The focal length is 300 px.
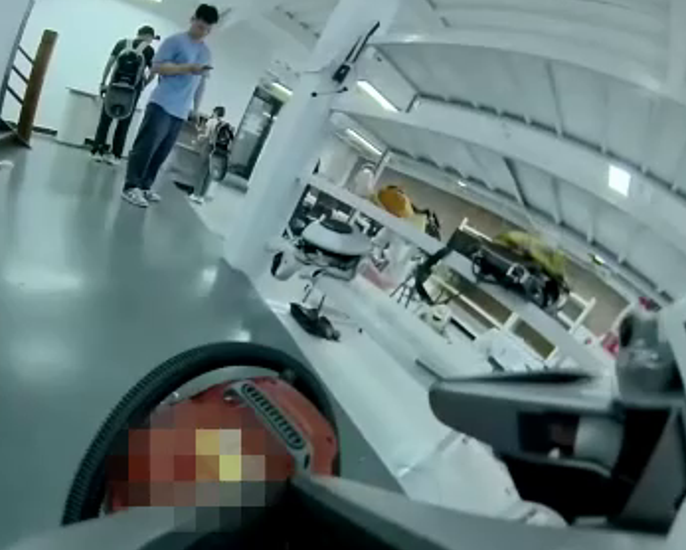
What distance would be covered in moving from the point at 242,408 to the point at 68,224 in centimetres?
175.4

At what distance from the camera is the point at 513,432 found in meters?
0.12

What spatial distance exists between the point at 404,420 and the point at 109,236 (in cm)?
200.5

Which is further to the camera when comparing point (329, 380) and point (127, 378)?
point (329, 380)

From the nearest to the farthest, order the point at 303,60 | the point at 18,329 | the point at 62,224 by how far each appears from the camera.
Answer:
the point at 18,329, the point at 62,224, the point at 303,60

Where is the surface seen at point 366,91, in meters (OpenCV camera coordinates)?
(0.377, -2.412, 3.804)

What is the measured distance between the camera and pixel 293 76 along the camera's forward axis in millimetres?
5113

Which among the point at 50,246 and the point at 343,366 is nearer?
the point at 50,246

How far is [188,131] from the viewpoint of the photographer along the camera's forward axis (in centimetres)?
410.0

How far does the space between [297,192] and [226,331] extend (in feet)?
3.21

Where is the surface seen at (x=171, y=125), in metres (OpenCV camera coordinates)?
(-1.315, -1.270, 2.089)

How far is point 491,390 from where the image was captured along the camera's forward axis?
14.2 centimetres

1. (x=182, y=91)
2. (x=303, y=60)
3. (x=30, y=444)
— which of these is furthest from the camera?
(x=303, y=60)

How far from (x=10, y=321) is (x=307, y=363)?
1.19 m

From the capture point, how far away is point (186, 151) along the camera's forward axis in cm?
405.6

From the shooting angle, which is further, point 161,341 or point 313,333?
point 313,333

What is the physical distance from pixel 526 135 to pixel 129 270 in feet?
7.07

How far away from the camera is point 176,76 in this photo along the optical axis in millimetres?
1928

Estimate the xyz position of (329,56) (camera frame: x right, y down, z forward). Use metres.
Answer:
(-0.030, -1.226, 1.544)

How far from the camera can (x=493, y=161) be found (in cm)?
123.0

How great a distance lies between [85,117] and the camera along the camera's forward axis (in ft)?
9.36

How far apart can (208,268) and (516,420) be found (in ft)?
5.92

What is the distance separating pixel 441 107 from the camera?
1.86m
